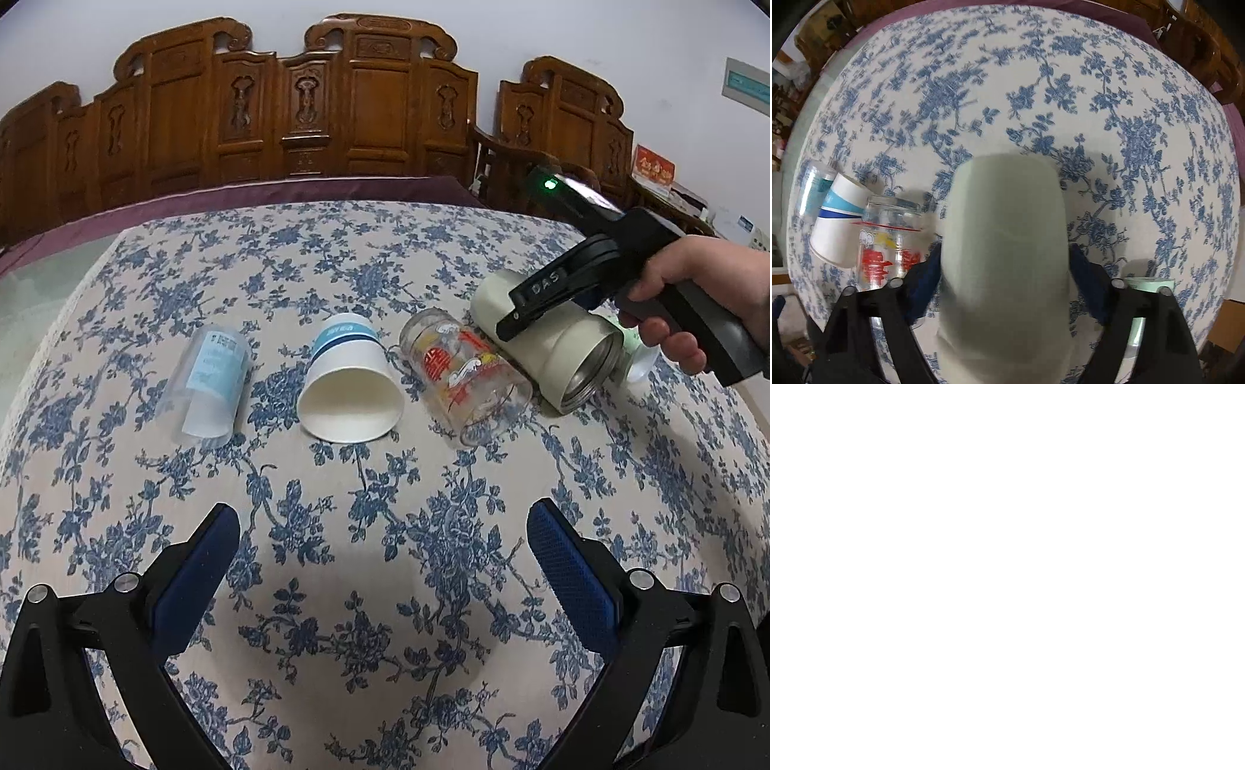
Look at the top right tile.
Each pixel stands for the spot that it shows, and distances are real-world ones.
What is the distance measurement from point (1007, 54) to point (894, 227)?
0.232 m

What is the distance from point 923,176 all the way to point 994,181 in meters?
0.104

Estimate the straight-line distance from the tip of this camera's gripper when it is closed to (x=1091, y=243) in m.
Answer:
0.073

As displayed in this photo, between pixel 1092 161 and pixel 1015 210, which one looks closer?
pixel 1015 210

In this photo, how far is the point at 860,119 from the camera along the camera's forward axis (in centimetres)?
18.8

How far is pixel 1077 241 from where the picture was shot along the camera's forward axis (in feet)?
0.472

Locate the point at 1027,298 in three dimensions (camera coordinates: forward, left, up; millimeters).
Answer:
(75, -9, -46)

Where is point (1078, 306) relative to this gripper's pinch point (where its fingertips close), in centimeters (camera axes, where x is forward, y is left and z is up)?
(0.6, -6.3, -6.1)

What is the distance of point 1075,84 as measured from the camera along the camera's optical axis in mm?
165

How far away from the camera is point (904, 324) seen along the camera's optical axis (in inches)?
1.86

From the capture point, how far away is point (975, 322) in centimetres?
7.0

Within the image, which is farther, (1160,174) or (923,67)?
(923,67)

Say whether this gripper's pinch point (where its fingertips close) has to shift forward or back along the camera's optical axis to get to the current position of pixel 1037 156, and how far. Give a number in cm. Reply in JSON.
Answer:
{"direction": "forward", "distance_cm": 2.7}

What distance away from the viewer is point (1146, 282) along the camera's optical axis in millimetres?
98

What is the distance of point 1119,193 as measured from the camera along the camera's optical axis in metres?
0.145

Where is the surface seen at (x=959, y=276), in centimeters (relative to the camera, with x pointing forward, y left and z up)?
(8.0, 2.3, -3.7)

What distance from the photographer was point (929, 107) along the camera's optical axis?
6.91 inches

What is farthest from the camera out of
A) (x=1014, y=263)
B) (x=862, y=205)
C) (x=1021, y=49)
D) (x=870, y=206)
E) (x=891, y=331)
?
(x=1021, y=49)

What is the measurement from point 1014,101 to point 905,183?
0.139 m

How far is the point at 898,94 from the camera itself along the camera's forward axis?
186mm

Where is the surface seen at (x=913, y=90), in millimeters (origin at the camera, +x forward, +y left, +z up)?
(183, 122, 141)

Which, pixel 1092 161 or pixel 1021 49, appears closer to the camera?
pixel 1092 161

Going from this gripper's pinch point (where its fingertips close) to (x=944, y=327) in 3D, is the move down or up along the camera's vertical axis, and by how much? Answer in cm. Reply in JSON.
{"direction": "down", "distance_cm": 3.1}

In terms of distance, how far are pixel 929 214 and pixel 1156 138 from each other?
0.257m

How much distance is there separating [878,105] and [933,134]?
129mm

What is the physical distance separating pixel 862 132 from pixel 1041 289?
0.920ft

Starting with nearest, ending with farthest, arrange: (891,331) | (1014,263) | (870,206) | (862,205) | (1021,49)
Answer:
(891,331) < (1014,263) < (870,206) < (862,205) < (1021,49)
